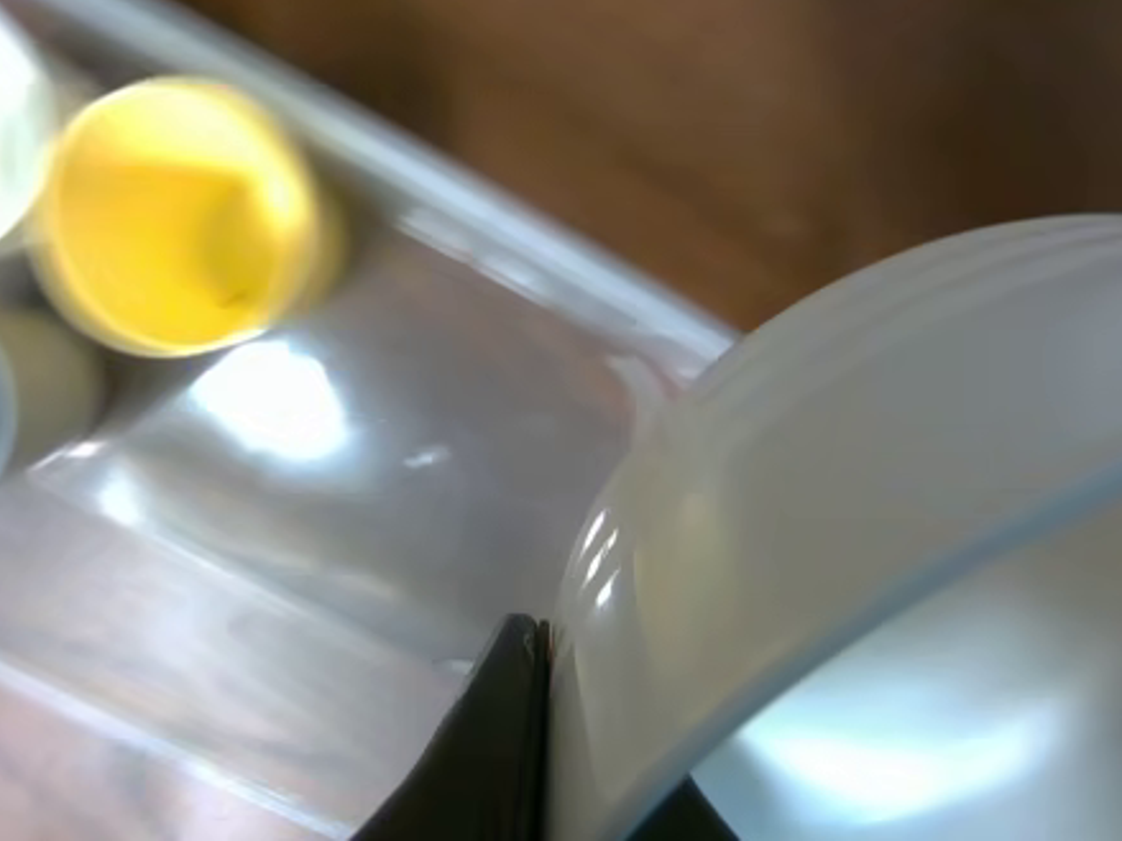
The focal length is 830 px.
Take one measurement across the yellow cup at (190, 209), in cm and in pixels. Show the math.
Actual size ≈ 8.3 cm
Opposite edges: (45, 282), (301, 154)
Apparent size = √((301 − 45)² + (282 − 154)²) = 286 px
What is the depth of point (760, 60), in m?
0.326
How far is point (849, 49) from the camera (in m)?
0.327
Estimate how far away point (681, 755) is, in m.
0.061
